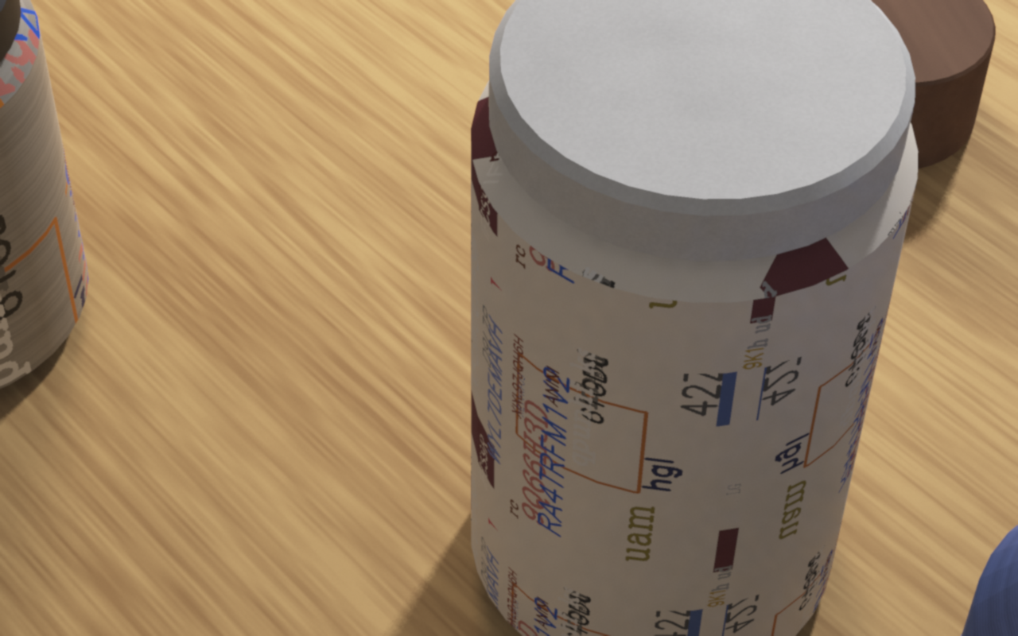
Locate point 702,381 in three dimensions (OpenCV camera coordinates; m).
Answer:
(0.035, 0.012, 0.373)

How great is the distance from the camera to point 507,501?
428 millimetres

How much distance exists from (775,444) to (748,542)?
3.1 cm

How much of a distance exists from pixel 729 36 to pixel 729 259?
4.7cm

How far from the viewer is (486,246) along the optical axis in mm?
385

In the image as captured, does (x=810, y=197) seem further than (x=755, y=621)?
No

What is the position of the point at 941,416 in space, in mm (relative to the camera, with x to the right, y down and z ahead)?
(108, 24, 509)

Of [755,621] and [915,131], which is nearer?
[755,621]

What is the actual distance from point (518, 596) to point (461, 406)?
7.4 centimetres

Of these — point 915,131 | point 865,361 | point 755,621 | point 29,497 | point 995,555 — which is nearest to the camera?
point 995,555

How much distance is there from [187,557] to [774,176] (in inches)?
7.57

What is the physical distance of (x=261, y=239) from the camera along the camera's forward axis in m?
0.548

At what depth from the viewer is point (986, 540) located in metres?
0.484

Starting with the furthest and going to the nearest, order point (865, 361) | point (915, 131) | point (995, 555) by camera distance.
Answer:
1. point (915, 131)
2. point (865, 361)
3. point (995, 555)

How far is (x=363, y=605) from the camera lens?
46.9 cm

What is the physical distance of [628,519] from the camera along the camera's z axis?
40.6cm

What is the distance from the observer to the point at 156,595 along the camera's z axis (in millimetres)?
470

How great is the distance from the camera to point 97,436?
0.502 meters

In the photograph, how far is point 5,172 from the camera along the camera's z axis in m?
0.464

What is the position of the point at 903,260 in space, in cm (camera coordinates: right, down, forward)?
(10.5, -1.5, 54.6)

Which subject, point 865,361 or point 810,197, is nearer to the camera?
point 810,197

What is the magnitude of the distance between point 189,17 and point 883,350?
232 mm

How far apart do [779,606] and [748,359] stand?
0.294ft
